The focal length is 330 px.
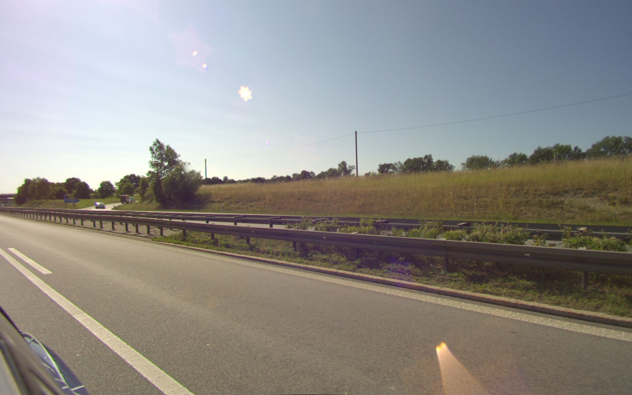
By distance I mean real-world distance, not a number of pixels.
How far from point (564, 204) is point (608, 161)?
7.86 m

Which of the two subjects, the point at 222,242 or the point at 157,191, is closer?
the point at 222,242

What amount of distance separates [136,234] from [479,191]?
2287 cm

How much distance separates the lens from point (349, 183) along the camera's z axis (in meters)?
36.3

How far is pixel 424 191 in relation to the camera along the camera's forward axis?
90.8 feet

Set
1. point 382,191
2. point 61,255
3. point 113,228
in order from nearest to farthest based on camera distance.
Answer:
1. point 61,255
2. point 113,228
3. point 382,191

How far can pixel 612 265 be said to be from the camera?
14.1ft

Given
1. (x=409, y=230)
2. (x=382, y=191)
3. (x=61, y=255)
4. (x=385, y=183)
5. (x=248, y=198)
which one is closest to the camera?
(x=409, y=230)

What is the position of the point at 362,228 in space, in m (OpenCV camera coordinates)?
(1.24, 0.76, 7.87)

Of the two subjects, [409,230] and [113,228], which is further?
[113,228]

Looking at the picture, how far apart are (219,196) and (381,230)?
44031 mm

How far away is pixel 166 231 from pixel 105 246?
375cm

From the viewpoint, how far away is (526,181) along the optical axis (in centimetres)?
2335

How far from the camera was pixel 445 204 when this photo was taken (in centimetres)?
2467

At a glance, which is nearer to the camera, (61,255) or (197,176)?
(61,255)

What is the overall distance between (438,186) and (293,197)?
1620cm

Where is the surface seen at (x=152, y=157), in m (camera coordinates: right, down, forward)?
(-28.11, -6.69, 58.28)

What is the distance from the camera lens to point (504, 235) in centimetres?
535

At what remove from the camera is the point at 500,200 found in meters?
22.6

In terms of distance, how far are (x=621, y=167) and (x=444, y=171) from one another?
13861 millimetres

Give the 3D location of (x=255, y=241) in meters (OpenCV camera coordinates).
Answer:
(-1.76, 1.40, 10.44)

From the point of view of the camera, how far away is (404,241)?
20.3ft

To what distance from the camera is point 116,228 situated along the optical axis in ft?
61.5
